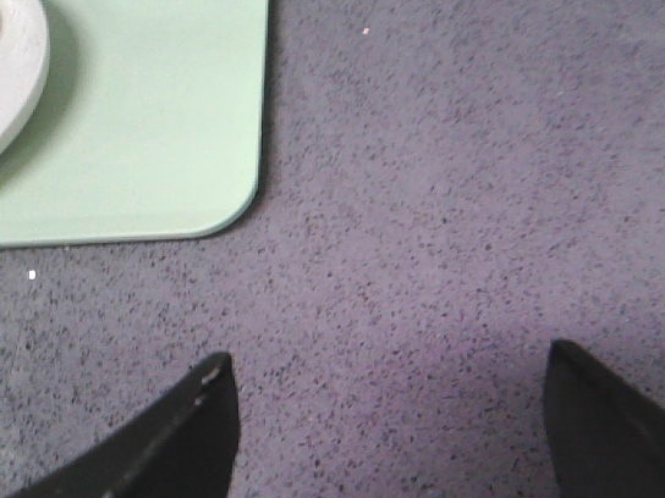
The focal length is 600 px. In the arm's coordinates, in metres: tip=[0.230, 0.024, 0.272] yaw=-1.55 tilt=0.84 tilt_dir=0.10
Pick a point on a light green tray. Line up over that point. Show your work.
Light green tray: at (137, 147)
Spot straight below the gripper: (439, 475)
Error right in the image ≈ -0.162 m
Error up in the image ≈ 0.177 m
Image right, in the arm's axes = (cos(yaw), sin(yaw)) = (cos(-1.55), sin(-1.55)) = (0.021, -1.000)
Image up, in the arm's axes = (-sin(yaw), cos(yaw)) = (1.000, 0.021)
Move = error right · image right + error up · image up = -0.162 · (0.021, -1.000) + 0.177 · (1.000, 0.021) = (0.174, 0.166) m
New position = tip + move = (0.230, 0.024) + (0.174, 0.166) = (0.404, 0.190) m
Distance to move = √(0.174² + 0.166²) = 0.240 m
Lined up before the move (within 0.02 m)? 0.240 ≥ 0.02, so no
